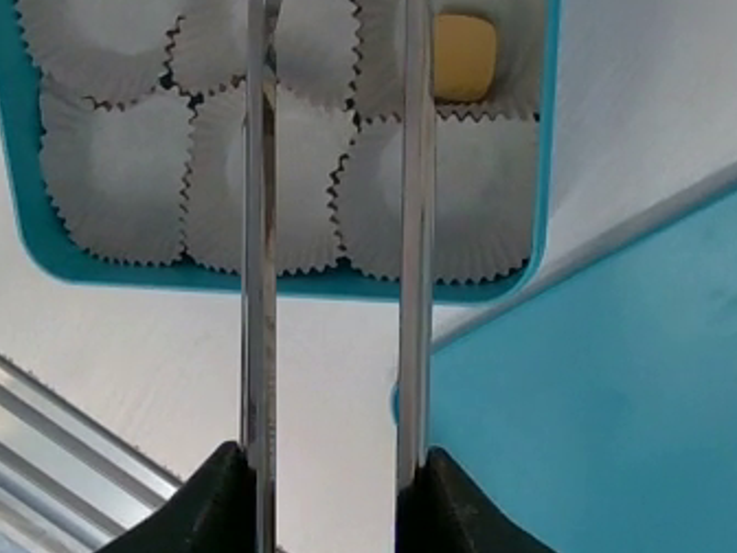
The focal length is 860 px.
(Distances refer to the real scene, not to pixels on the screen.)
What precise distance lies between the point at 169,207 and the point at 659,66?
0.182 metres

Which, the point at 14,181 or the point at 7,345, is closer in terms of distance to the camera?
the point at 14,181

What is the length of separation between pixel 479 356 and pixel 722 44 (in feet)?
0.460

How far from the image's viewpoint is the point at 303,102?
0.296 meters

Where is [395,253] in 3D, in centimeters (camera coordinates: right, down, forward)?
(1.0, -0.8, 31.0)

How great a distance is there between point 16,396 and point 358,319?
17.5 centimetres

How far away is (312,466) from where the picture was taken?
378 millimetres

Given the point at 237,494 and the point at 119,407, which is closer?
the point at 237,494

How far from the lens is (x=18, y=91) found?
0.993 feet

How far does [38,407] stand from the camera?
39.9 centimetres

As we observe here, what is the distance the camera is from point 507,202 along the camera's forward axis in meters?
0.301

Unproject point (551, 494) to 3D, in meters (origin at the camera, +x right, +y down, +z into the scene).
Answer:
(0.077, 0.092, 0.357)

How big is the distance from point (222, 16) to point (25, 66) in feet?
0.238

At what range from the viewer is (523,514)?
36.3cm

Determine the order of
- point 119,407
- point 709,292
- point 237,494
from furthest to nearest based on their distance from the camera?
point 119,407 > point 709,292 > point 237,494

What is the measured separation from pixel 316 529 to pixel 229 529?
11.60 inches

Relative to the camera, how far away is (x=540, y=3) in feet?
0.908

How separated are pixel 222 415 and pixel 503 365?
0.417 feet

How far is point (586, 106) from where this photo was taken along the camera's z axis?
0.308m

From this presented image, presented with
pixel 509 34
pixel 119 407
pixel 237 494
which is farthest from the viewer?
pixel 119 407

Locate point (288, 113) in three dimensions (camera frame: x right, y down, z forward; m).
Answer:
(-0.028, -0.056, 0.302)

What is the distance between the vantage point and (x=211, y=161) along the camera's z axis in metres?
0.314

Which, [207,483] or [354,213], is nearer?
[207,483]
